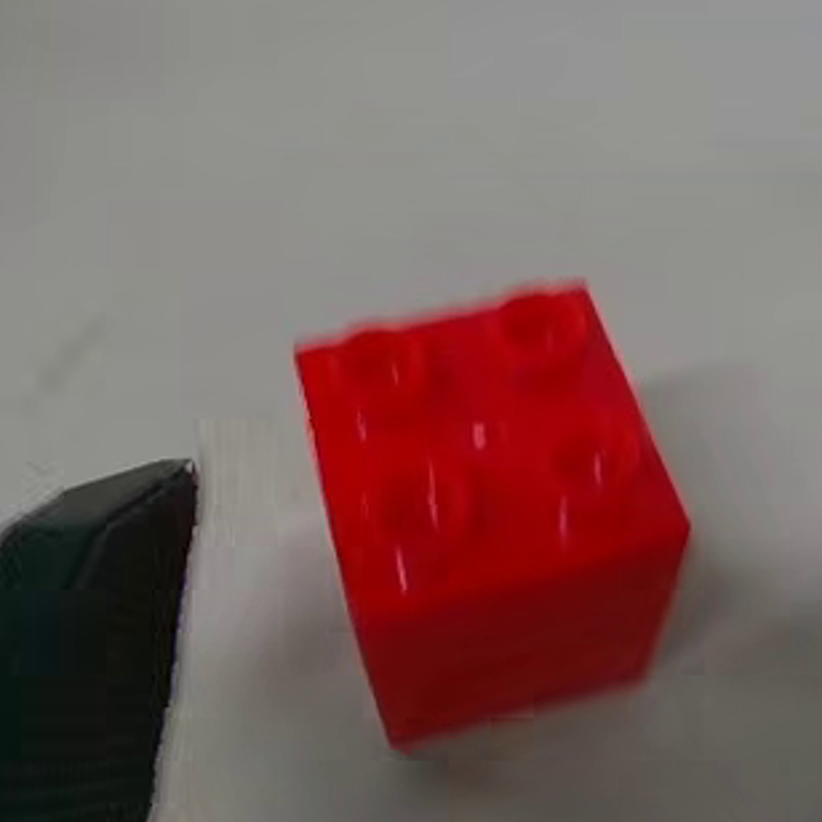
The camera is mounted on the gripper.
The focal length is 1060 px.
What's the red cube's width? In inches, please. Reply in plain English.
Answer: The real width of the red cube is roughly 1.3 in.
Work out how far the red cube is from the camera's viewpoint. In inches, please. Reply in plain English.
Answer: Looking through the camera, the red cube is about 3.9 in away.
